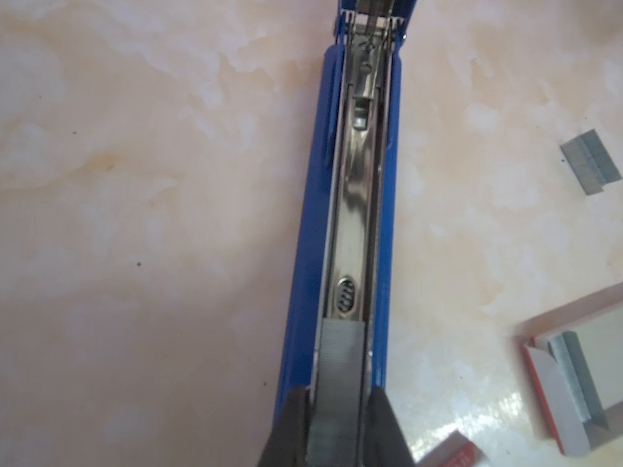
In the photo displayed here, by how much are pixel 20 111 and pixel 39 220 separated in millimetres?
39

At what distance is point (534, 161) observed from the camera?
0.142 m

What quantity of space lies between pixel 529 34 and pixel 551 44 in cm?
1.2

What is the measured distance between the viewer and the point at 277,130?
0.441 feet

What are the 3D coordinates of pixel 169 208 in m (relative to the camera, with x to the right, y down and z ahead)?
(-0.052, -0.009, 0.128)

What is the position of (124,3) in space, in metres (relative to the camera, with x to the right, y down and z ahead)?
(-0.074, -0.086, 0.135)

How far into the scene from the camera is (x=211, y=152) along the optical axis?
0.430ft

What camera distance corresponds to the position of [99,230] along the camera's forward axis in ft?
0.409

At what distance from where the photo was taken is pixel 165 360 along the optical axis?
0.399 ft

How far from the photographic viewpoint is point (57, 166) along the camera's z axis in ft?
0.414

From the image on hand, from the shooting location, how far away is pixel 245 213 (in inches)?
5.10

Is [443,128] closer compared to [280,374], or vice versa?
[280,374]

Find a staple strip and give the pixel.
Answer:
(336, 371)

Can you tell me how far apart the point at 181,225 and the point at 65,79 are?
0.223ft

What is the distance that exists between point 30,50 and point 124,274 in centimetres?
8.8

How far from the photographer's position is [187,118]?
0.433ft

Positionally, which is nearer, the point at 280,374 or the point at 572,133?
the point at 280,374
